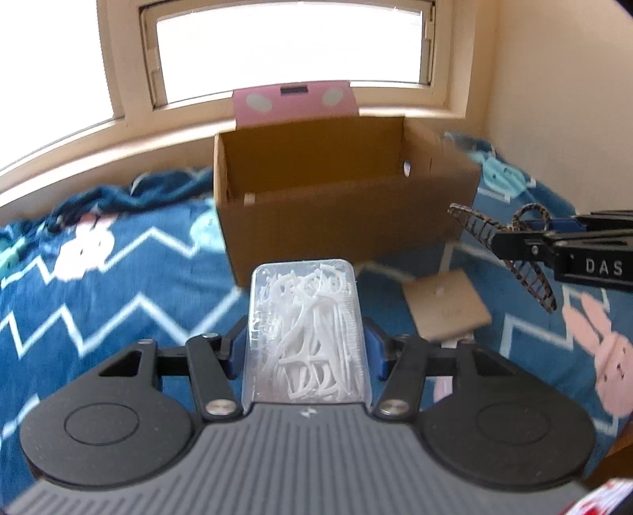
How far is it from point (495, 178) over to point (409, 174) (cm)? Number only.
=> 24.5
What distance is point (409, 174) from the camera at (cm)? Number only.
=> 52.0
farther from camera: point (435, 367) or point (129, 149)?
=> point (129, 149)
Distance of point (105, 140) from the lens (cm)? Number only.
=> 54.7
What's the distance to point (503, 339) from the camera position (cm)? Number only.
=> 28.5
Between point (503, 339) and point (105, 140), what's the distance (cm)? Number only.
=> 84.9
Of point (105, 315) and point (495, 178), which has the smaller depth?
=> point (105, 315)
